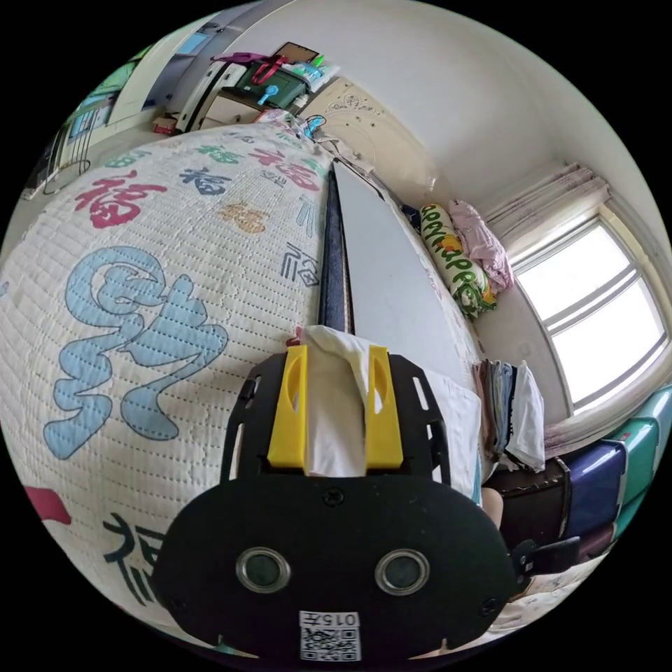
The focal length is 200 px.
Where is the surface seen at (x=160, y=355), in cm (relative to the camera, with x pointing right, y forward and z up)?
(-20.9, 17.5, -1.4)

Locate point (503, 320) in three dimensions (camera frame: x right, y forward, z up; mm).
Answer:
(2200, 2069, 306)

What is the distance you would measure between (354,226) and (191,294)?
2.069 feet

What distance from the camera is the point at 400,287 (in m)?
0.680

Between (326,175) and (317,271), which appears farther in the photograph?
(326,175)

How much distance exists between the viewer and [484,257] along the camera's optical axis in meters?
1.711

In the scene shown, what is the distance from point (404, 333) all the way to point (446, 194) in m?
3.446

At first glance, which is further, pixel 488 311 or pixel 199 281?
pixel 488 311

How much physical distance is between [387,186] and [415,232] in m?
0.989

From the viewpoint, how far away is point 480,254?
5.647 feet

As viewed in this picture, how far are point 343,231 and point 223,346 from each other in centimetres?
53.4

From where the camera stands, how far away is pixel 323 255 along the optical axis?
47.0 cm

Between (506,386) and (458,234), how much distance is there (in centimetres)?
197.8

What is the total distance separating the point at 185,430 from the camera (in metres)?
0.167

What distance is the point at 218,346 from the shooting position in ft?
0.760

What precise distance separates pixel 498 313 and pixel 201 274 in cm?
305.8

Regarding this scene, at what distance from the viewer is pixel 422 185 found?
232.8cm

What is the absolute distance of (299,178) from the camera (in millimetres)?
626

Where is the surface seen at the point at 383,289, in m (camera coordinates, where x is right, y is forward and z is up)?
(0.139, 0.576, 0.165)

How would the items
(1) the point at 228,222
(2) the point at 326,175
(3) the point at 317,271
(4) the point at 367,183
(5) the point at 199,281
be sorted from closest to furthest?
1. (5) the point at 199,281
2. (1) the point at 228,222
3. (3) the point at 317,271
4. (2) the point at 326,175
5. (4) the point at 367,183

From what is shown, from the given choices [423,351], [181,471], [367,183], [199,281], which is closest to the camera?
[181,471]

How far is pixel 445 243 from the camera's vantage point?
1.995 metres

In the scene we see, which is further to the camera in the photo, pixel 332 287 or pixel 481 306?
pixel 481 306
